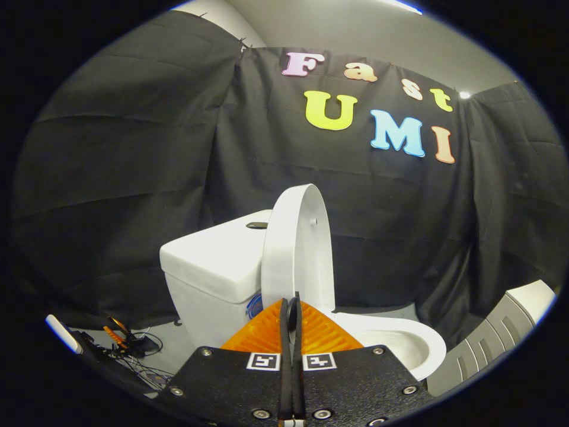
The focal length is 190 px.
**Please estimate how far the surface at [442, 201] lies from the surface at [443, 233]. Round it.**
approx. 25 cm

**how far away is the surface at [155, 280] from the camera in this shot
Round it.**
approx. 73 cm

**What's the distance to the surface at [460, 209] from the camera position? Round it.**
approx. 88 cm

**The surface at [418, 115] to the surface at [368, 306], how far? Round it.**
approx. 154 cm

**How far from the camera would you say the surface at [368, 306] is? Round it.**
approx. 106 cm

**Camera distance of the surface at [443, 233]? Round it.**
approx. 95 cm

